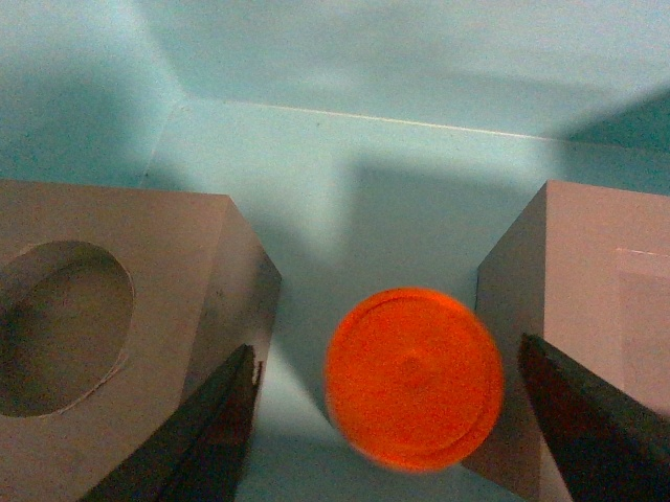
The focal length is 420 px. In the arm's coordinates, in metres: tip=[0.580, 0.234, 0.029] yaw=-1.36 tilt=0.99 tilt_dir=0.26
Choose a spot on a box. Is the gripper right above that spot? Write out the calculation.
Box: pixel (576, 276)
Going straight down, the gripper lands at: (367, 359)
Gap right in the image ≈ 0.058 m
Gap up in the image ≈ 0.022 m
Image right, in the arm's axes = (cos(yaw), sin(yaw)) = (cos(-1.36), sin(-1.36)) = (0.209, -0.978)
Image up, in the arm's axes = (-sin(yaw), cos(yaw)) = (0.978, 0.209)
Move = gap right × image right + gap up × image up = 0.058 × (0.209, -0.978) + 0.022 × (0.978, 0.209) = (0.034, -0.052) m
New position = tip + move = (0.580, 0.234) + (0.034, -0.052) = (0.614, 0.182) m
Distance to move = √(0.034² + (-0.052)²) = 0.062 m
Lined up (within 0.02 m)? 0.062 ≥ 0.02, so no
